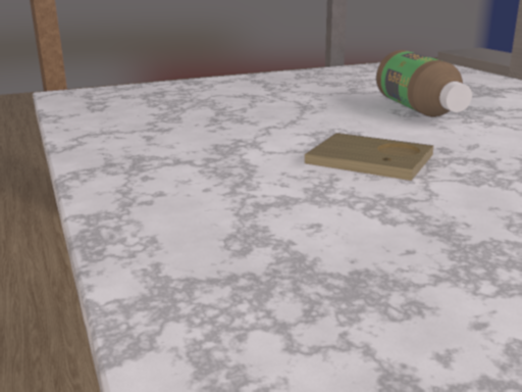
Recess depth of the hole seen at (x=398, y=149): 0.4 cm
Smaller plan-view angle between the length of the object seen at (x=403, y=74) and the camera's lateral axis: 75°
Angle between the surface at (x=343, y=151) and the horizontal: 0°
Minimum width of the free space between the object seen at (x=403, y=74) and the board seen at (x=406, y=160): 9.9 cm
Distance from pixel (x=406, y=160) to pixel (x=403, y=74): 21.1 cm
